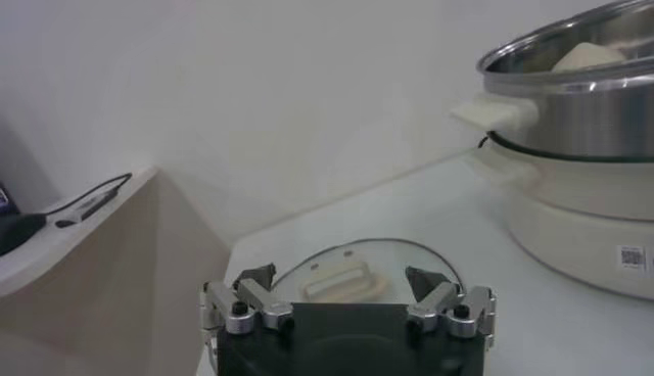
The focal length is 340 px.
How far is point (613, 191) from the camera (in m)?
0.27
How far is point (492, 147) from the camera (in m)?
0.37
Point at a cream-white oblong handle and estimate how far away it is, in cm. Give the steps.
Position in the image: (496, 112)
Edges: (452, 112), (538, 112)
Size in the image = 538 - 452 = 86 px
Real size ≈ 8.0 cm
Depth = focal length · real size / size in the image = 340 · 8.0 / 86 = 31.6 cm
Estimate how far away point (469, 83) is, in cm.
63.5
